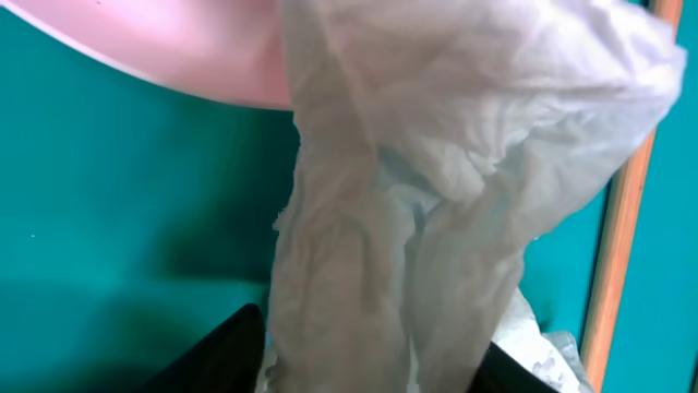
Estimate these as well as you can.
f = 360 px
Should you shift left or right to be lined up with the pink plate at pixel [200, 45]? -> left
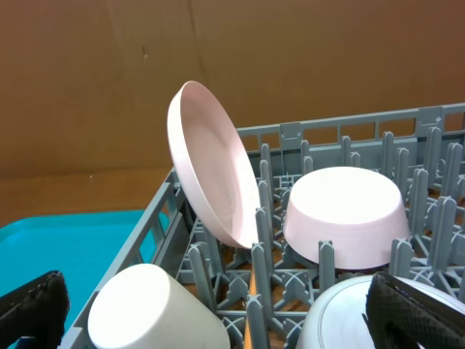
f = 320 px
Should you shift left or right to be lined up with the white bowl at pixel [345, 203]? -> right
